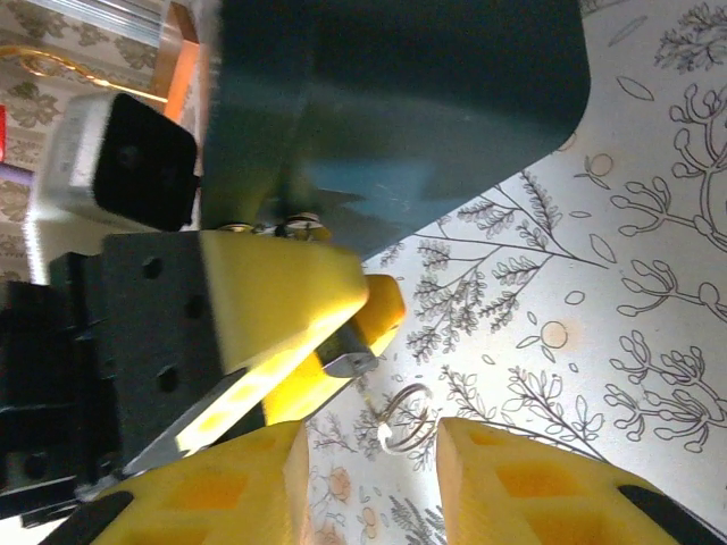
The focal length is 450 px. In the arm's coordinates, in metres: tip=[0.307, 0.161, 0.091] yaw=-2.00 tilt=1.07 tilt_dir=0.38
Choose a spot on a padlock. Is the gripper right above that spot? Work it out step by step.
Padlock: at (349, 351)
Spot straight below the gripper: (565, 413)
Gap right in the image: about -0.020 m
Gap up in the image: about 0.019 m
Image right, in the arm's axes = (cos(yaw), sin(yaw)) = (cos(-2.00), sin(-2.00)) = (-0.416, -0.909)
Image up, in the arm's axes = (-sin(yaw), cos(yaw)) = (0.909, -0.416)
Move = gap right * image right + gap up * image up = -0.020 * (-0.416, -0.909) + 0.019 * (0.909, -0.416) = (0.026, 0.010) m
Goal = tip + move = (0.307, 0.161) + (0.026, 0.010) = (0.333, 0.171) m
Length of the move = sqrt(0.026^2 + 0.010^2) = 0.028 m
Lined up (within 0.02 m)? 0.028 >= 0.02, so no
